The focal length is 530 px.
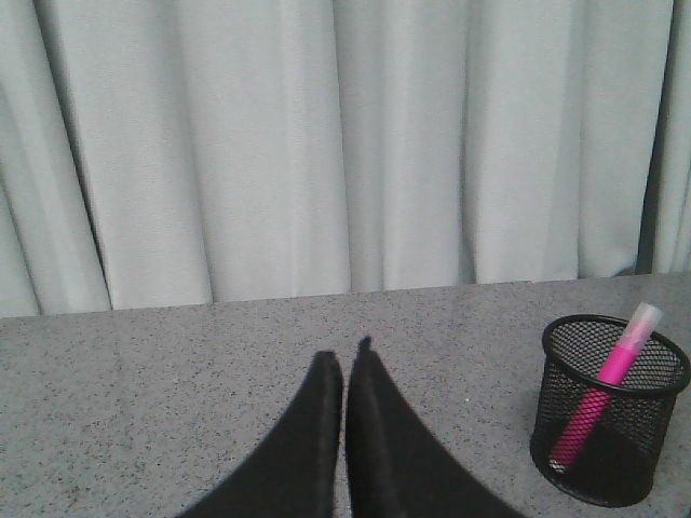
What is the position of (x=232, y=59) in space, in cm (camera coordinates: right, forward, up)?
(-11.3, 53.2, 17.7)

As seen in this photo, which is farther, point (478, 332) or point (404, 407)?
point (478, 332)

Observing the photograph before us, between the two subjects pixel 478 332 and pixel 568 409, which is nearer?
pixel 568 409

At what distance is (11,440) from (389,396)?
43.4 cm

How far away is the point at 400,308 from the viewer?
0.595 m

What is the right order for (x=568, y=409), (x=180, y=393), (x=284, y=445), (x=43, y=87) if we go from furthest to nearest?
(x=43, y=87) → (x=180, y=393) → (x=568, y=409) → (x=284, y=445)

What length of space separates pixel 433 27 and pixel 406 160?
5.28 inches

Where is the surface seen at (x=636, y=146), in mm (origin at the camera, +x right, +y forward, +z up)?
(345, 638, 108)

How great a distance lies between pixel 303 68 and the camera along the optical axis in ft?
1.660

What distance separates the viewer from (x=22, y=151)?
520 millimetres

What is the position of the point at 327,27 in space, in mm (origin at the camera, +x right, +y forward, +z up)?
(-17, 503, 198)

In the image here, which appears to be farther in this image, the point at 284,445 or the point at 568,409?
the point at 568,409

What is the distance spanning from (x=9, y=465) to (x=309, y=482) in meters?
0.424

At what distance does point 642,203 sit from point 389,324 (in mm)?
371

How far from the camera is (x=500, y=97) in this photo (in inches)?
22.21

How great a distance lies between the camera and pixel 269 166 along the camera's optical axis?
0.570 m

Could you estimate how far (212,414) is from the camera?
437mm

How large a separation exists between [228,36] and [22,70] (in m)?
0.186

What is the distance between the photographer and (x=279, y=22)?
20.02 inches

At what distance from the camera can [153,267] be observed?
57.6 cm

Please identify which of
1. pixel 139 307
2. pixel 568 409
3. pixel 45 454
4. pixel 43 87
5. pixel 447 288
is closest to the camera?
pixel 568 409

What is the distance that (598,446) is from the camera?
0.345 m

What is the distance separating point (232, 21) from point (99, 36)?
0.120 meters
